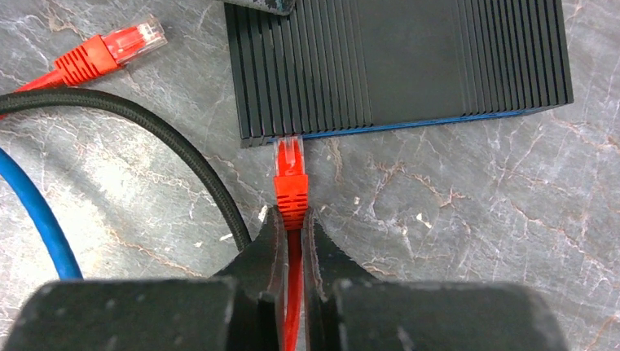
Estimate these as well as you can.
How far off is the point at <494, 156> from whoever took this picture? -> 6.8 in
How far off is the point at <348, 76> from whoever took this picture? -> 5.3 in
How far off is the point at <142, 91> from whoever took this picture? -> 5.7 in
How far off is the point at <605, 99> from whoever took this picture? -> 7.3 in
